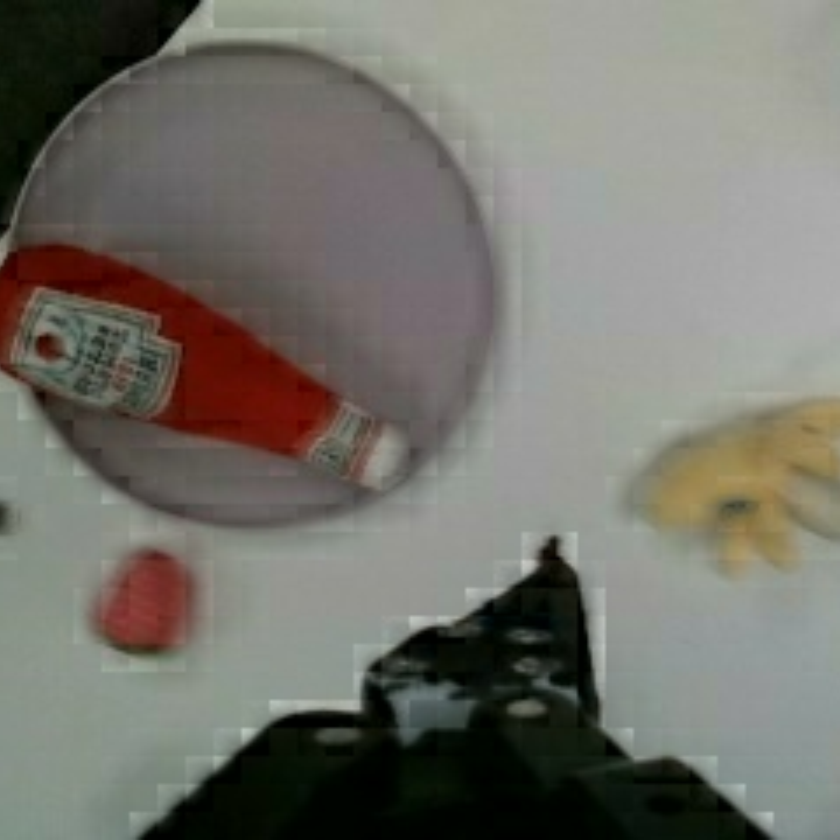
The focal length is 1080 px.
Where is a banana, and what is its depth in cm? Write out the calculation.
Pixel: (757, 481)
Opposite edges: (741, 413), (782, 565)
Size in the image = √((782 - 741)² + (565 - 413)²) = 157 px
True size ≈ 8.3 cm
Distance = focal length · true size / size in the image = 1080 · 8.3 / 157 = 57.1 cm
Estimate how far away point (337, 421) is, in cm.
54.3
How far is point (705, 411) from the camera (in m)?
0.572
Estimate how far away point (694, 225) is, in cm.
57.7
